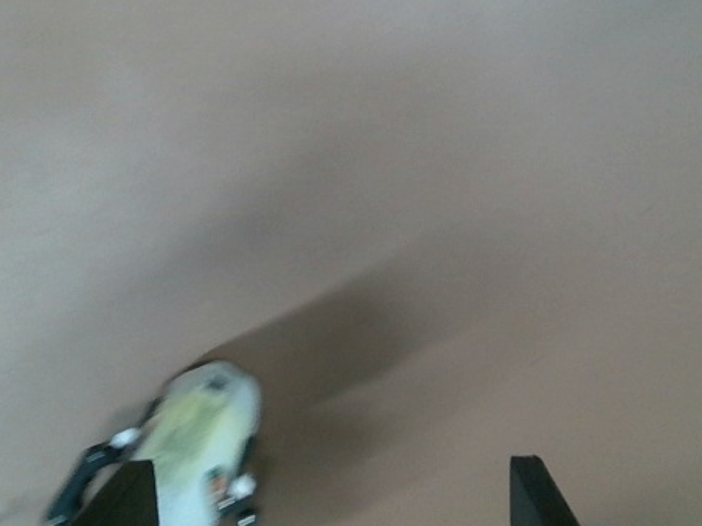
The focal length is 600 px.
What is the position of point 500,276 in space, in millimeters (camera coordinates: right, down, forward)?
(109, 10, 432)

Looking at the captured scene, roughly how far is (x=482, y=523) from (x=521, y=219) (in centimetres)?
28.0

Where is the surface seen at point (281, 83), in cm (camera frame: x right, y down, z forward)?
(-4.5, -11.7, 39.0)

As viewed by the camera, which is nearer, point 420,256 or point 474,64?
point 474,64

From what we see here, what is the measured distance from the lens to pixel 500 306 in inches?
17.37

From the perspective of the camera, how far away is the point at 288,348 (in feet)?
1.530

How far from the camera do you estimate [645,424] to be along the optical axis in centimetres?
47.4

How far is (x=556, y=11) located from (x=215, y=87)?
0.222 meters

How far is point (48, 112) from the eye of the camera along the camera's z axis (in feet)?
1.340

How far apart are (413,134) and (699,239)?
21.6 centimetres

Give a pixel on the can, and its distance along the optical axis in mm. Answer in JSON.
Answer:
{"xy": [194, 474], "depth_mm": 370}

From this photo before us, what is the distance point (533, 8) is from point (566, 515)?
32.8 cm

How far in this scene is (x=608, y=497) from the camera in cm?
50.4

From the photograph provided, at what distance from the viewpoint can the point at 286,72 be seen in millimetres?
388

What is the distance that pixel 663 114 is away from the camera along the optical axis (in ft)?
1.247

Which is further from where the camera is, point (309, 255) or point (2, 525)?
point (2, 525)

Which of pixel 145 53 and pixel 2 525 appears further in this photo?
pixel 2 525

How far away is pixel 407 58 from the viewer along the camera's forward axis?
0.379 meters
